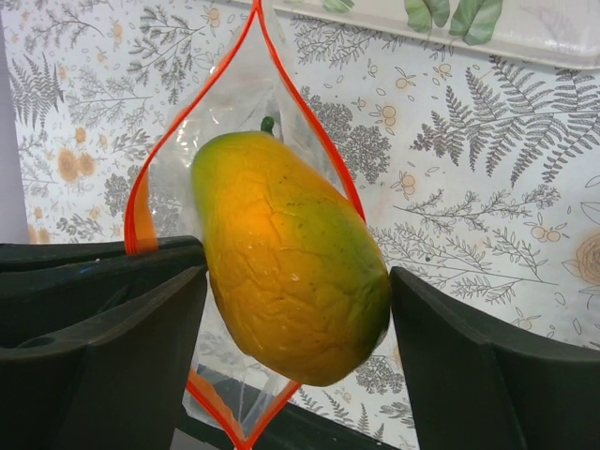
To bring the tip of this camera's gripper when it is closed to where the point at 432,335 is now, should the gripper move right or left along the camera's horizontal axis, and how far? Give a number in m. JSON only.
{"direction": "right", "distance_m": 0.038}

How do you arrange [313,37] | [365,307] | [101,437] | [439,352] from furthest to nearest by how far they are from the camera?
1. [313,37]
2. [365,307]
3. [439,352]
4. [101,437]

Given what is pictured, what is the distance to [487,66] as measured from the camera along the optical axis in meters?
0.270

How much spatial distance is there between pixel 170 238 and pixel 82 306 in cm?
4.3

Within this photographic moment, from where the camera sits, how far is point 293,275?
121 mm

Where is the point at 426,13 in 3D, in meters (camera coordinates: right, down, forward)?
(0.095, -0.162, 0.275)

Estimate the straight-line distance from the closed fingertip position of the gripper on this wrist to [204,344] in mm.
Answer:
356

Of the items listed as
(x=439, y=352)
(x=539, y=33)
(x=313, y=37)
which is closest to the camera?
(x=439, y=352)

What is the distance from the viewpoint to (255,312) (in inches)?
4.86

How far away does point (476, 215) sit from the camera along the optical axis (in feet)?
0.966

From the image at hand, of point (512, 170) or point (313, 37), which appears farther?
point (313, 37)

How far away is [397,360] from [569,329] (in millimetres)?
143

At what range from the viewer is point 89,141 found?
1.572 feet

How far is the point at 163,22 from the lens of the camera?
388 millimetres

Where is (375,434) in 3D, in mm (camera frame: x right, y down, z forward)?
(78, 214, 381)

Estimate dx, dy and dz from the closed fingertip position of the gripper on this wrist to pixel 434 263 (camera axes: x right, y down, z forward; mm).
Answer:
(117, 11, 168)

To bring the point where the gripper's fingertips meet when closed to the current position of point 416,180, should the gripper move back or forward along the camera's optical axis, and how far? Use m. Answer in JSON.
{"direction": "forward", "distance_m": 0.160}

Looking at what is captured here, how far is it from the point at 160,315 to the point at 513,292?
11.28 inches

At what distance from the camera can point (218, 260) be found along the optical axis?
134 millimetres

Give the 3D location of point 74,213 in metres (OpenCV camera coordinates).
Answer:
(-0.325, -0.023, 0.526)

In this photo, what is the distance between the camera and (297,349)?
0.395 feet

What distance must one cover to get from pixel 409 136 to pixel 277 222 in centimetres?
21.7

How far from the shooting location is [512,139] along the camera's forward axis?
0.894 ft

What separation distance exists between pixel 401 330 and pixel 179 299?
78mm

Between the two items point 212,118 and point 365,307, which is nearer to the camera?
point 365,307

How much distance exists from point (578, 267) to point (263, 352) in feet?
0.866

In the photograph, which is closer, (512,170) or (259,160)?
(259,160)
